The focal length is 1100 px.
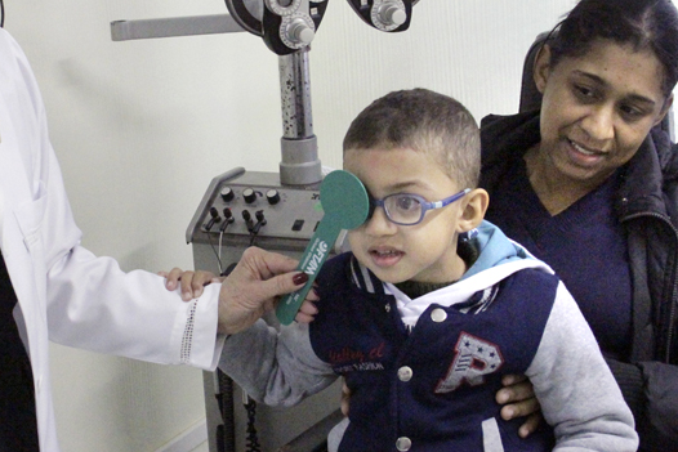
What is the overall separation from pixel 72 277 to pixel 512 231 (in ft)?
2.25

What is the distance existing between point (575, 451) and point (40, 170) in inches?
32.2

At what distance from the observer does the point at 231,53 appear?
256 centimetres

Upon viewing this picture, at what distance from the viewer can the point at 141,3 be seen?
7.36 ft

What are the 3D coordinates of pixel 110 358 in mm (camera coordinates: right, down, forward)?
(-476, 277, 2252)

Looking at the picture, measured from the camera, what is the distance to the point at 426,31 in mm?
2703

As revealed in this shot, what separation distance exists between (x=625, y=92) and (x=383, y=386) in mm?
553

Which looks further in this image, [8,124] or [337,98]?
[337,98]

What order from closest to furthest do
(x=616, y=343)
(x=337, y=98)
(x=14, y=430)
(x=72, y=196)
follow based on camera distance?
1. (x=14, y=430)
2. (x=616, y=343)
3. (x=72, y=196)
4. (x=337, y=98)

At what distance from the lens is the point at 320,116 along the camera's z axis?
288 centimetres

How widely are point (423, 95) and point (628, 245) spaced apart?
1.44 feet

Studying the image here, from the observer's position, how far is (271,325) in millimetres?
1768

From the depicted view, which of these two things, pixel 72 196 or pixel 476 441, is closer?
pixel 476 441

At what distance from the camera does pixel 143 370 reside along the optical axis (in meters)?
2.36

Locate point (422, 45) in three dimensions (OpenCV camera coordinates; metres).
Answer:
(0.20, -0.44, 2.72)

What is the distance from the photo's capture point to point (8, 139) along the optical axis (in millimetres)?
1392

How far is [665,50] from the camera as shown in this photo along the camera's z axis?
1.63 metres

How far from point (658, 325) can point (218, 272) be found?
0.76m

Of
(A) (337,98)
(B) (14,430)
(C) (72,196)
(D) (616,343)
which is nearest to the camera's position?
(B) (14,430)

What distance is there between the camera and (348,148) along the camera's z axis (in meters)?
1.45

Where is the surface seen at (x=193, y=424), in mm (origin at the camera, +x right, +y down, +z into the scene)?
(-340, 466, 2548)

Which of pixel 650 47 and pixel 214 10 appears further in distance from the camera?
pixel 214 10

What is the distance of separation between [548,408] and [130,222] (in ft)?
3.52
